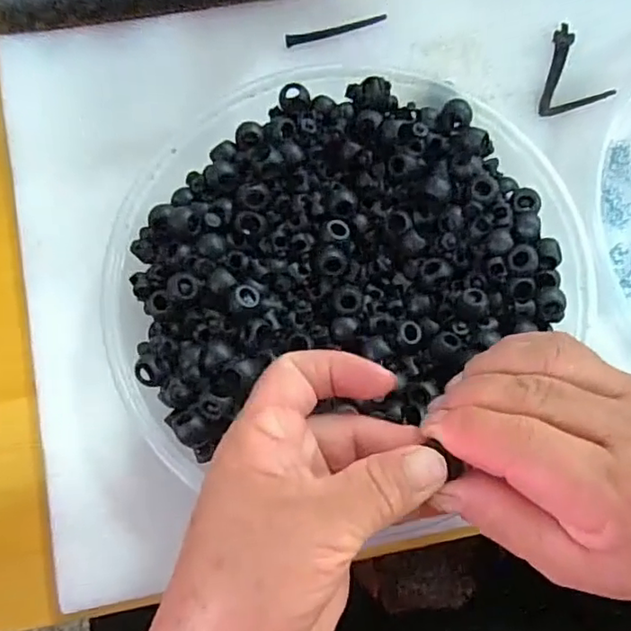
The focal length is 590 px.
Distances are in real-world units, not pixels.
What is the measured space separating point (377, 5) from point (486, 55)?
2.95 inches

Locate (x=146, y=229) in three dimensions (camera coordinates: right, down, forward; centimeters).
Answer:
(-8.4, -4.3, 30.7)

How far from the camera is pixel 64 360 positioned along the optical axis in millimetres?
322

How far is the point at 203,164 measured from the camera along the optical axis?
324 mm

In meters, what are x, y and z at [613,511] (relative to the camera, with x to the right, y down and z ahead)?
(0.087, 0.058, 0.166)

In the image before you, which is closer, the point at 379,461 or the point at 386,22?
the point at 379,461

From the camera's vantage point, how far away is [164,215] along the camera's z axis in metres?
0.30

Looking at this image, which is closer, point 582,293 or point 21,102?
point 582,293

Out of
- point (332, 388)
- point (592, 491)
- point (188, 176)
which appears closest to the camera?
point (592, 491)

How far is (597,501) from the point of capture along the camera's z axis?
0.17 metres

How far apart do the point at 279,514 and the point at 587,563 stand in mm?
99

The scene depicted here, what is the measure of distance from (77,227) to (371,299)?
16.9cm

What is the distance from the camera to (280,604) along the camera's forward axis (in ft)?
0.55

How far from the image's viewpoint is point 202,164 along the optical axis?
324 millimetres

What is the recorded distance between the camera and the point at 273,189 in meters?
0.31

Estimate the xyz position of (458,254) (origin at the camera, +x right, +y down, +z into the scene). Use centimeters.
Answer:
(7.2, -3.0, 29.4)

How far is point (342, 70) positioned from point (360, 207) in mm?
101

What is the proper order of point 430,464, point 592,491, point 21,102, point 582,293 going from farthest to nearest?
point 21,102, point 582,293, point 430,464, point 592,491

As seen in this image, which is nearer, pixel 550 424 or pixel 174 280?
pixel 550 424

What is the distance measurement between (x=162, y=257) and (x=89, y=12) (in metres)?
0.19

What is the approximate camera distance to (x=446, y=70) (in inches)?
14.16

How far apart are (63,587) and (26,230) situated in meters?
0.19

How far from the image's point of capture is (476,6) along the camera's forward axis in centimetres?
37.0
